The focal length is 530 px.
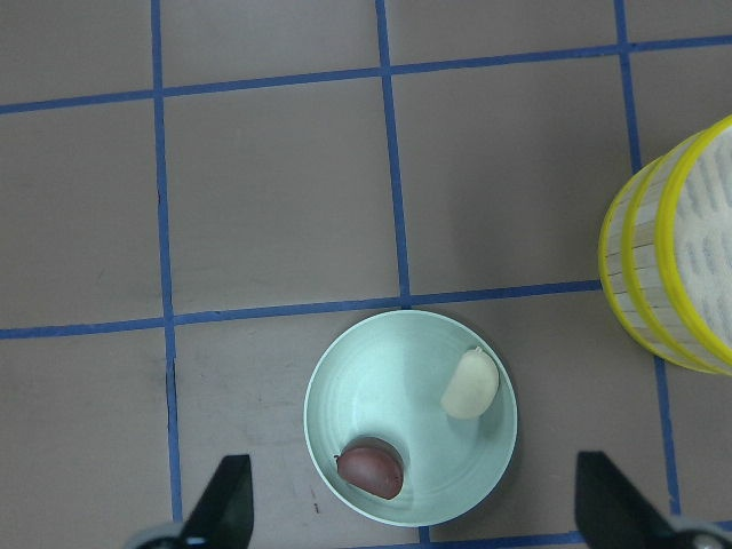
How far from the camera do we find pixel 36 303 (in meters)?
0.548

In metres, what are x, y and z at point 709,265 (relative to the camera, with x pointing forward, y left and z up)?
(0.437, -0.280, 0.006)

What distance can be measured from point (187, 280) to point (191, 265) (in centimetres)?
1.6

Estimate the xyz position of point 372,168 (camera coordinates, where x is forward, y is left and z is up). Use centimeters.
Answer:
(54.5, -0.1, 10.8)

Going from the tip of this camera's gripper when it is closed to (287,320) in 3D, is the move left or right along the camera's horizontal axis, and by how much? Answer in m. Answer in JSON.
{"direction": "left", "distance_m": 0.096}

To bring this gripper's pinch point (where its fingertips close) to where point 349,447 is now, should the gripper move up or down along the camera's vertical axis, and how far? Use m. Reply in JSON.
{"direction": "down", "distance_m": 0.105}

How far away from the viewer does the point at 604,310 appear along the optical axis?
52.3 cm

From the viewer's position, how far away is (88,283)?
54.8 cm

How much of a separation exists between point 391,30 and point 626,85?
0.248m

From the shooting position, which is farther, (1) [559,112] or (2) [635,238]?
(1) [559,112]

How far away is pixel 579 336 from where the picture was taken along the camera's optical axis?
522mm

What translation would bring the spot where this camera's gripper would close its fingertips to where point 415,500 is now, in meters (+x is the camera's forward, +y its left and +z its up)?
(0.346, -0.031, -0.159)

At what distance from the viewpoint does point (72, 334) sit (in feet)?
1.784

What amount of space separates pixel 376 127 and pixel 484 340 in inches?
9.59

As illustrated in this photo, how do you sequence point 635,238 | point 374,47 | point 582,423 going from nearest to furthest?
point 635,238, point 582,423, point 374,47

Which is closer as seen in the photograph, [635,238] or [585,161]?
[635,238]

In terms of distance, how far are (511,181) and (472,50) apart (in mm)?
144

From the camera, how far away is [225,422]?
1.737ft

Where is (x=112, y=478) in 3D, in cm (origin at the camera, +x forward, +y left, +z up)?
(53.0, 25.9, -20.6)

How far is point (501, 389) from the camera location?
1.646 feet

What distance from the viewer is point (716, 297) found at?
43.4cm

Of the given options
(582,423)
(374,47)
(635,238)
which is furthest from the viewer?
(374,47)

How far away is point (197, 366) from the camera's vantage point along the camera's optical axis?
0.535m

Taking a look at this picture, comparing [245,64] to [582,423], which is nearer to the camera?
[582,423]

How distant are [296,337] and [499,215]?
23.9 centimetres

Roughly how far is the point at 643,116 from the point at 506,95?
0.459ft

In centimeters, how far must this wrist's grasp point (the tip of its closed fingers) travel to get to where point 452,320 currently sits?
34.9
